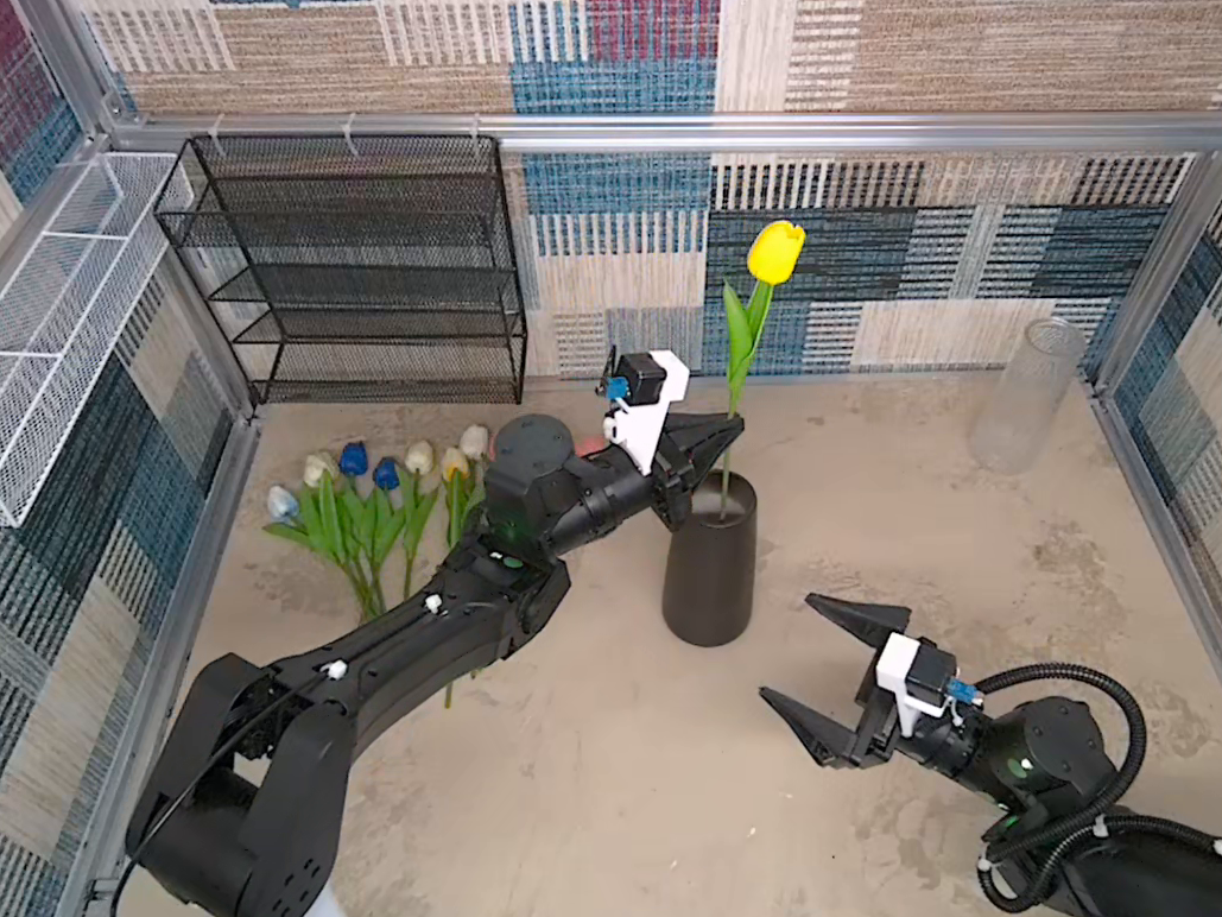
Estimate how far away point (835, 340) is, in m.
1.246
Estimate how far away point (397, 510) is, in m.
1.093
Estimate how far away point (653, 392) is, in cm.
67.3
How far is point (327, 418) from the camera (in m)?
1.209
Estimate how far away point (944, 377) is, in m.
1.281
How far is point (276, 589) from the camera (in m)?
1.030
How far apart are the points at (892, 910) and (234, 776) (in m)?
0.598
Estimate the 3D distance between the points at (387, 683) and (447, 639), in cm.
6.1
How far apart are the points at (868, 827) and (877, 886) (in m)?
0.053
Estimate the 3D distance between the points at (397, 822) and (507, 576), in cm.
36.0
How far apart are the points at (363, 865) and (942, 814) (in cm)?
55.0
